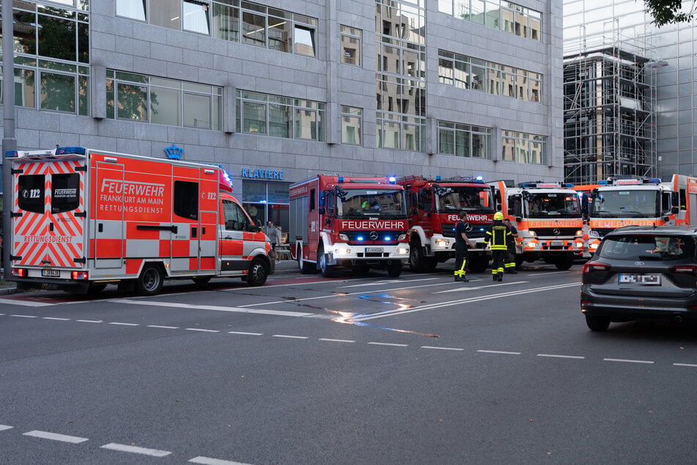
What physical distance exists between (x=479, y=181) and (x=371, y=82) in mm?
13543

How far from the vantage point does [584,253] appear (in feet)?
104

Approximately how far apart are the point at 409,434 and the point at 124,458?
1961 millimetres

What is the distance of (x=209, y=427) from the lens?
532cm

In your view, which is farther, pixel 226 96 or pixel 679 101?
pixel 679 101

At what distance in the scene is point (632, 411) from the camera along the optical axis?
5.78 meters

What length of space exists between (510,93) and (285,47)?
1663cm

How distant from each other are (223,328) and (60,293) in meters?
7.71

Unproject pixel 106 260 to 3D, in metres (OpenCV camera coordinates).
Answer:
(-4.87, 0.55, 14.46)

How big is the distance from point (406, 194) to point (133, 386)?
17.5 m

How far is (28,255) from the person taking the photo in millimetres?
14797

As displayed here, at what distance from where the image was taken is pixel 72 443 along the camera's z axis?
4.95m

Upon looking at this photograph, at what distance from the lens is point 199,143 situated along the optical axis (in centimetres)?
2839

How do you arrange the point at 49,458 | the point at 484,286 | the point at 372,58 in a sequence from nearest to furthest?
the point at 49,458, the point at 484,286, the point at 372,58

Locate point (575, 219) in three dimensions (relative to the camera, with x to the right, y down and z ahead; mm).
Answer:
(7381, -417, 23344)

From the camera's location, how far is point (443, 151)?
1519 inches

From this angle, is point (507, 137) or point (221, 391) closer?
point (221, 391)

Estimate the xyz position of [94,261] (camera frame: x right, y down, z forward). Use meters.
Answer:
(-5.02, 0.57, 14.23)

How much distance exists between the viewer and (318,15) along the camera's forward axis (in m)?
32.6

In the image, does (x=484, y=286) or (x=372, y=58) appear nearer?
(x=484, y=286)

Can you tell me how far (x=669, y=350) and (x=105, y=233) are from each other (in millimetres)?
10583

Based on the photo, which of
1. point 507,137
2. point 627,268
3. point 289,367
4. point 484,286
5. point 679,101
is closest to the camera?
point 289,367

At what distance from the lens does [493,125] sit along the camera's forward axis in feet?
135
